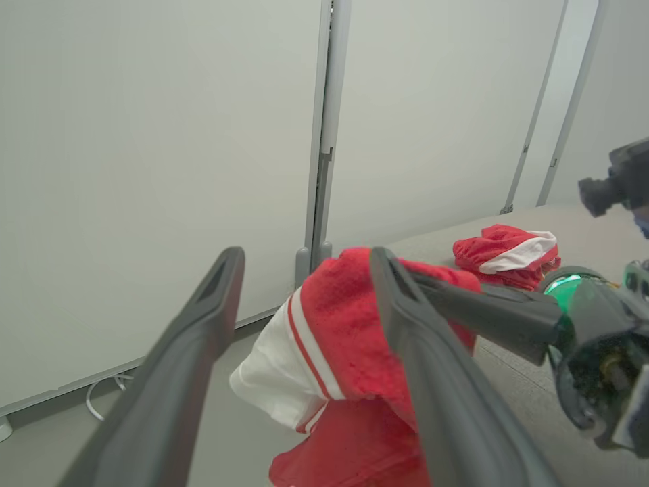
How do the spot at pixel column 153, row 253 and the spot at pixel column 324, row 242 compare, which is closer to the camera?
The spot at pixel column 153, row 253

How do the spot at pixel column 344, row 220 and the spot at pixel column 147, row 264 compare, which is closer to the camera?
The spot at pixel column 147, row 264

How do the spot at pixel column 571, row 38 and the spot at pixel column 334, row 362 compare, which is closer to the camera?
The spot at pixel column 334, row 362

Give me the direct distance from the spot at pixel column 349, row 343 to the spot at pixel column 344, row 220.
773 millimeters

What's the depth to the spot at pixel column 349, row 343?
170 millimeters

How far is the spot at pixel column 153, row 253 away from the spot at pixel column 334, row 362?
575 millimeters

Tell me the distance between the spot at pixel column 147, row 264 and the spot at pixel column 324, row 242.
449 millimeters

